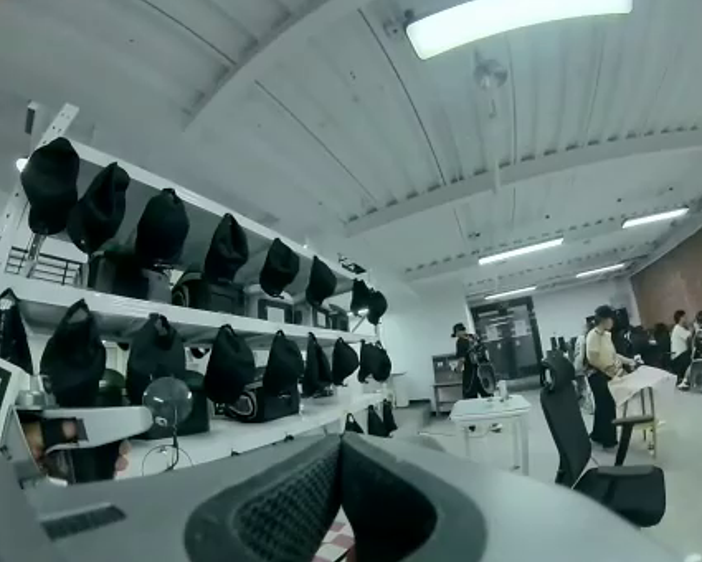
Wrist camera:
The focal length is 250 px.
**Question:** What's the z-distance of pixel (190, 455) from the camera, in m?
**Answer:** Roughly 0.51 m.

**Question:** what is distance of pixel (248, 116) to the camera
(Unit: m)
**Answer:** 1.49 m from the camera.

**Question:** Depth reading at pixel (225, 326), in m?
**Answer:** 0.74 m or so.

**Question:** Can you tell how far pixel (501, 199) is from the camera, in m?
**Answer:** It's roughly 2.56 m from the lens.

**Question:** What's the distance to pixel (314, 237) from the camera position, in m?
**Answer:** Maybe 2.69 m.

